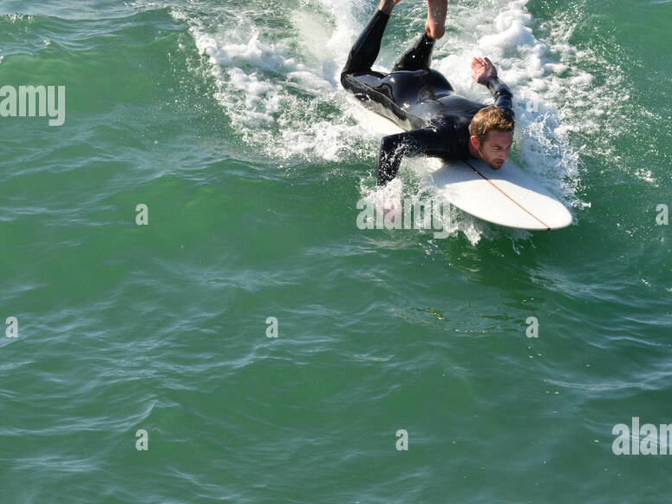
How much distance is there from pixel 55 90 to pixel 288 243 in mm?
4471

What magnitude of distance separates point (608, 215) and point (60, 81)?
7.36 meters

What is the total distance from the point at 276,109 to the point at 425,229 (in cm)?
302

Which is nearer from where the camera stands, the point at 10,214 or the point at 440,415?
the point at 440,415

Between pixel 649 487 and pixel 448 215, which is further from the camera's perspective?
pixel 448 215

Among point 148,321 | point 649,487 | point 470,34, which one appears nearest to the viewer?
point 649,487

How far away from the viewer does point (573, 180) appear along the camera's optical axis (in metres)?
12.6

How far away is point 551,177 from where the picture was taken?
41.3ft

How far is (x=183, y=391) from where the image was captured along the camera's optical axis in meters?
9.91

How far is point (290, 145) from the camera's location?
13.4 metres

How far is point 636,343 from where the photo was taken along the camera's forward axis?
10350mm

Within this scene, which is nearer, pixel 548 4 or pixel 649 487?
pixel 649 487

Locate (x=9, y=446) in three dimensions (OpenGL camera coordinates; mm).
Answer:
(-2800, -1673, -9454)

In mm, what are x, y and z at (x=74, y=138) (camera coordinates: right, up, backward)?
(-3234, 1407, -13562)

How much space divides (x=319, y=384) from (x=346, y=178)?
352 centimetres

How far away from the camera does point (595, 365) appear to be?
10120 mm

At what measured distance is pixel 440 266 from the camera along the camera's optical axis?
11.6m

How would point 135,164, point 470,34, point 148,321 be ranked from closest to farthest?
point 148,321
point 135,164
point 470,34

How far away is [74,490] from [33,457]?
22.9 inches

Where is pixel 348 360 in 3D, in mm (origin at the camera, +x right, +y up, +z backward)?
(119, -1038, -10314)

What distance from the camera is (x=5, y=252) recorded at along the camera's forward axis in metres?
11.7

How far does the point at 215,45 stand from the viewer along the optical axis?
586 inches

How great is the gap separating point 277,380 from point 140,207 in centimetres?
327
